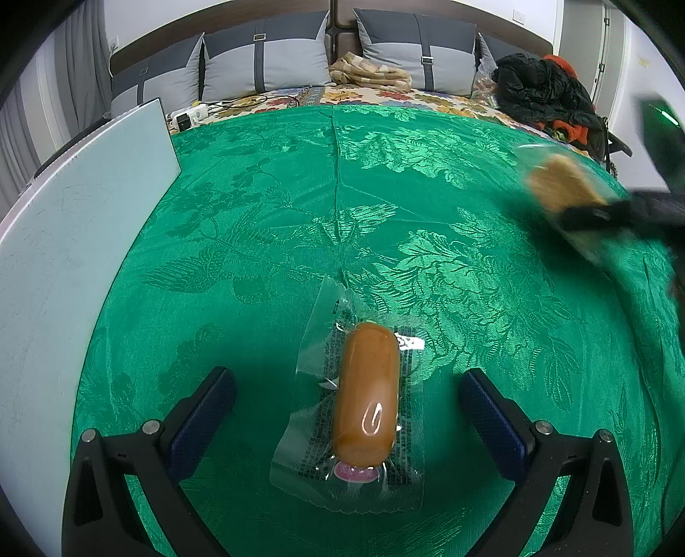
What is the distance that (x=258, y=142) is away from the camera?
27.1 centimetres

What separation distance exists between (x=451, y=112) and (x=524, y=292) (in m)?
0.771

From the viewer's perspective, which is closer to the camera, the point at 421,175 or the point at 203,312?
the point at 203,312

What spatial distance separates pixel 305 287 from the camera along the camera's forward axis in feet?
0.468

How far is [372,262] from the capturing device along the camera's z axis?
0.154 metres

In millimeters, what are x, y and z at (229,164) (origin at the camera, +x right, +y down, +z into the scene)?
(-125, -140, 239)

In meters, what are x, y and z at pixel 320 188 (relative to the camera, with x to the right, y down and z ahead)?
(-0.021, -0.086, 0.201)

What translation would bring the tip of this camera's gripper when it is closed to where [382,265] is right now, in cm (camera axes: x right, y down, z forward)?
(2.2, -5.2, 2.2)

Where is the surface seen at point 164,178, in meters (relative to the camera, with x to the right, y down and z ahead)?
(-0.190, -0.121, 0.208)

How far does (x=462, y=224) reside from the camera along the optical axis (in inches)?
6.99

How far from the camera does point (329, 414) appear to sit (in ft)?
0.341

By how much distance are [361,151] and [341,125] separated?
0.095 m

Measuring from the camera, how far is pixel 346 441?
80 mm

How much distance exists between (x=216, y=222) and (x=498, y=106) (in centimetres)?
126.1

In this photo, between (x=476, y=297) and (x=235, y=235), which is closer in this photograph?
(x=476, y=297)

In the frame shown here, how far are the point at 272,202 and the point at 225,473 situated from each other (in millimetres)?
182

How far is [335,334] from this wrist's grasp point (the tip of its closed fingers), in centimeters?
1.7

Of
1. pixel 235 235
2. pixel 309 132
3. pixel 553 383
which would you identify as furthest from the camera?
pixel 309 132

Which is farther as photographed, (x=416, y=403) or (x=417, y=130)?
(x=417, y=130)

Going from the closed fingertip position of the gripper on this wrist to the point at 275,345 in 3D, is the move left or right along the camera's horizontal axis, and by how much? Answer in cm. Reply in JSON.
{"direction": "left", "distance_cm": 3.3}

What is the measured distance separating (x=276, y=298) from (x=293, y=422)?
6.5 cm

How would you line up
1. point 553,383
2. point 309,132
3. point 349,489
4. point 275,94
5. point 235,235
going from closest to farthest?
point 349,489
point 553,383
point 235,235
point 309,132
point 275,94

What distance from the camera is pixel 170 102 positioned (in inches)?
29.03

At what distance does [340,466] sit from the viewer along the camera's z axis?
0.280ft

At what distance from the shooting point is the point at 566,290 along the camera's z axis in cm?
14.3

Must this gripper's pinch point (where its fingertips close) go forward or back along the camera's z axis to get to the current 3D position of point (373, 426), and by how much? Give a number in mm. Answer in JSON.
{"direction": "back", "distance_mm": 49}

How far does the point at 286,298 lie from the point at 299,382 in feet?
0.153
